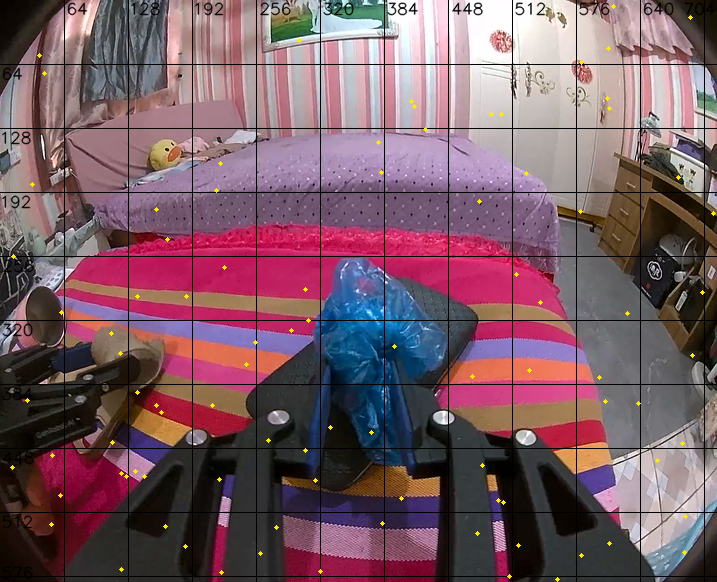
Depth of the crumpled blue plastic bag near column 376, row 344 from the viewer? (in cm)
10.9 cm
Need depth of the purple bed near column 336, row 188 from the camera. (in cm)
77.6 cm
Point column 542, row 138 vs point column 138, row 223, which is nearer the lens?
point column 138, row 223
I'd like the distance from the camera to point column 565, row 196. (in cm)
178.2 cm
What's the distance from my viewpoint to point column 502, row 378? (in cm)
15.6 cm
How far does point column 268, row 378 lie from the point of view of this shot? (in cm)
15.3 cm
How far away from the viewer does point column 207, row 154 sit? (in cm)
163.9 cm
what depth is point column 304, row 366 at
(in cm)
15.8 cm
